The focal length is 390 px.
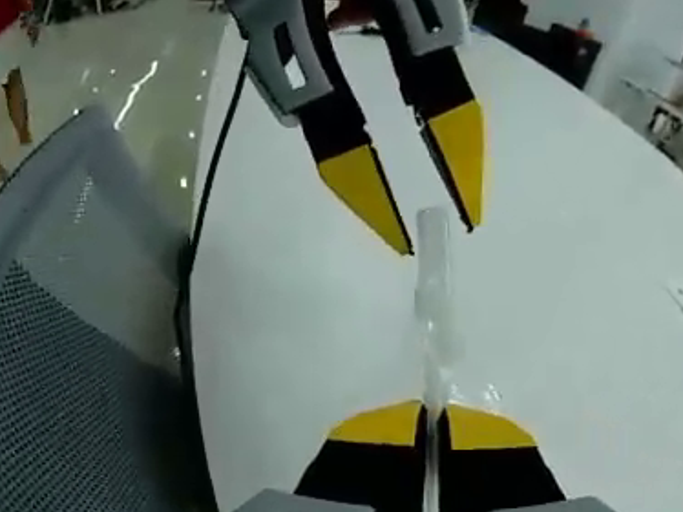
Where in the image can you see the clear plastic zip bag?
[433,297]

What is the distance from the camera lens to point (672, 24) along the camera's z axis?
5.245ft

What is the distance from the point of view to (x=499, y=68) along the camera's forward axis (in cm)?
101.9

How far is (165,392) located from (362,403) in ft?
0.563

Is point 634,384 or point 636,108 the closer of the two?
point 634,384

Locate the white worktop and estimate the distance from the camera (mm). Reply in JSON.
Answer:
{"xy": [612, 297], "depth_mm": 380}

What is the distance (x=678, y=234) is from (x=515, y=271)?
1.403 ft

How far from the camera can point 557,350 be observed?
0.321 m

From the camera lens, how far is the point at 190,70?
9.003 feet

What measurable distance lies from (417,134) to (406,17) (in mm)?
491

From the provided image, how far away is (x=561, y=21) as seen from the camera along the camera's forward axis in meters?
2.044

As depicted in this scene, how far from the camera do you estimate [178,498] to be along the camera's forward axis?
21.9cm

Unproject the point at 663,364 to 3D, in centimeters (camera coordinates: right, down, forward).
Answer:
(34.6, 13.6, 30.8)

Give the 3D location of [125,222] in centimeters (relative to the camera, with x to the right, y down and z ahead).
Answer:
(-20.0, -2.5, 31.3)

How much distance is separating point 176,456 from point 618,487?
1.154 feet

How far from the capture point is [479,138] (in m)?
0.132

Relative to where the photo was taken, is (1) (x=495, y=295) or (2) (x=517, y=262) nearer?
(1) (x=495, y=295)

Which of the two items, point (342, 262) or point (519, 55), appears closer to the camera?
point (342, 262)

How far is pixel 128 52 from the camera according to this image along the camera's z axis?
2898 millimetres
